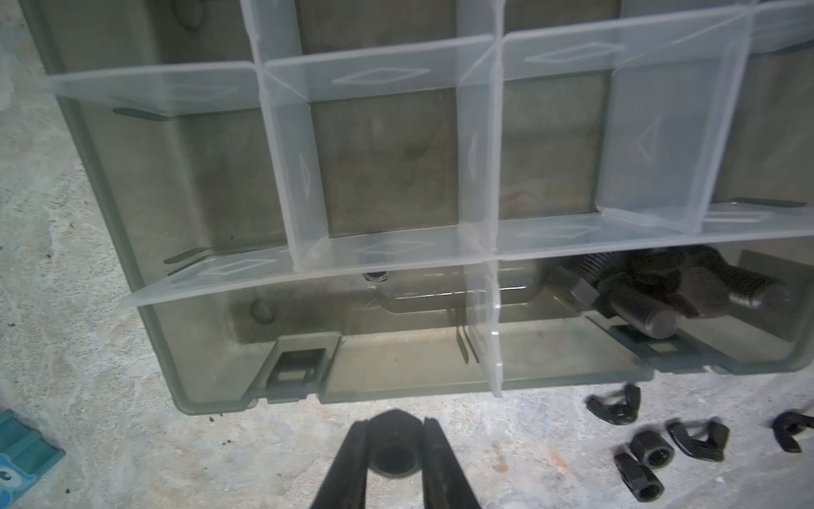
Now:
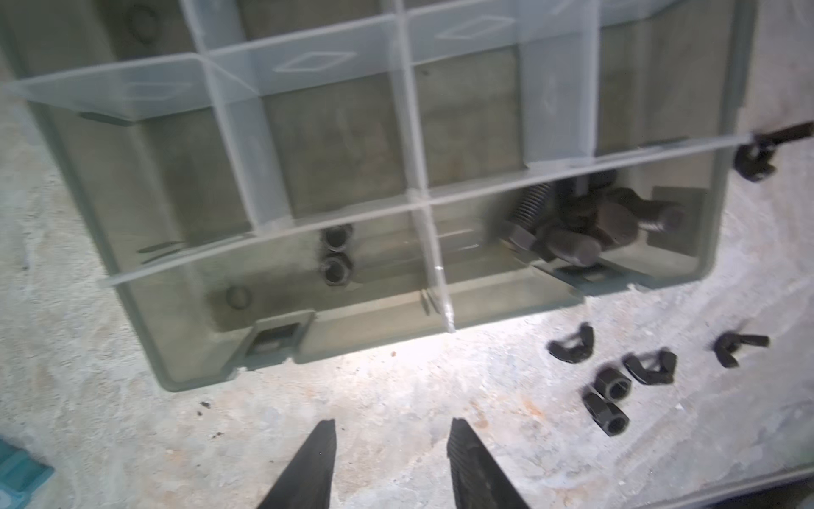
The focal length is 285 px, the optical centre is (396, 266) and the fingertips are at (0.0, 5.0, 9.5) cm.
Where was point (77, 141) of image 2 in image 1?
[107, 137]
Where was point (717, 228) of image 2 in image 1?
out of view
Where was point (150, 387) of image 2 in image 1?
[164, 388]
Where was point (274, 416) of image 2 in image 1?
[286, 432]
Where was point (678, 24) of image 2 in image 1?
[807, 65]
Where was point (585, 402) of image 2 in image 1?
[617, 461]
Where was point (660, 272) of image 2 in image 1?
[743, 354]
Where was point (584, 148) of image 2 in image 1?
[691, 214]
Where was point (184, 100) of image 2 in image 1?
[227, 101]
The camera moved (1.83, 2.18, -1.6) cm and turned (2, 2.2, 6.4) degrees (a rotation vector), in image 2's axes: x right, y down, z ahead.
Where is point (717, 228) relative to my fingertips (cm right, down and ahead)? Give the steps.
Same point in image 1: out of view, so can't triangulate
Estimated depth ≈ 14.7 cm
Right of the camera ≈ 16.7 cm
Down from the camera ≈ -1.9 cm
From the fingertips = (right, down, depth) - fingertips = (16.7, -1.9, 14.7) - (0.0, 5.0, 9.5) = (16.7, -6.9, 5.2) cm
Between the fingers? no
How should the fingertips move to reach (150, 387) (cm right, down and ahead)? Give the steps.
Same point in image 1: (164, 388)
Lens distortion: small
Corrected for the turn = (164, 388) rotated by (-2, -2.2, -6.4) degrees = (157, 431)
Shift in y = 431 - 387 = 44 px
Pixels from centre = 431 - 266 = 165 px
Depth = (focal length * move down - pixels from centre * move ahead) / shift = (285 * 2.18 - 165 * (-1.6)) / 44 = (621.3 - (-264)) / 44 = 885.3 / 44 = 20.1 cm
Right of the camera ≈ -17.4 cm
Down from the camera ≈ 8.0 cm
From the fingertips = (right, down, depth) - fingertips = (-17.4, 8.0, 20.1) - (0.0, 5.0, 9.5) = (-17.4, 3.0, 10.6) cm
Between the fingers? no
